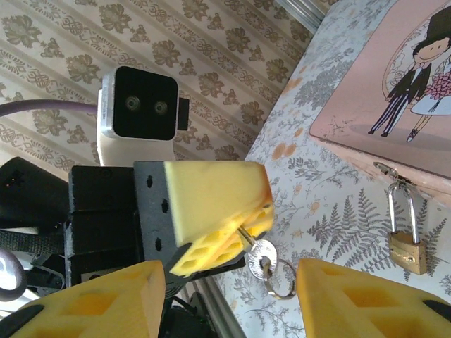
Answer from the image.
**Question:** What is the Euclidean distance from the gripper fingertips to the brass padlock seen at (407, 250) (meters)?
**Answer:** roughly 0.191 meters

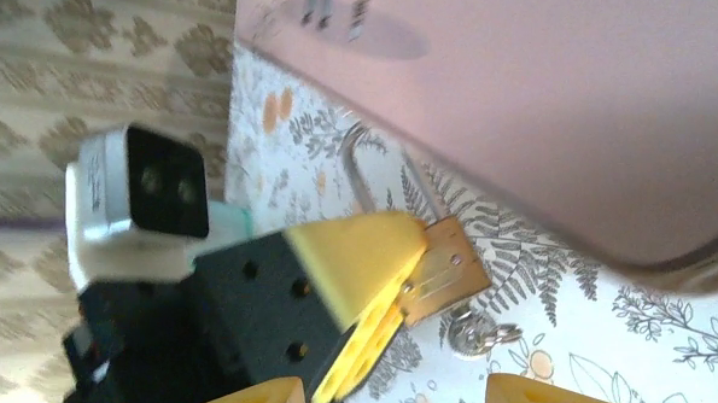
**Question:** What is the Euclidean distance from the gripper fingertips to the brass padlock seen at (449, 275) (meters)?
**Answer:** roughly 0.057 meters

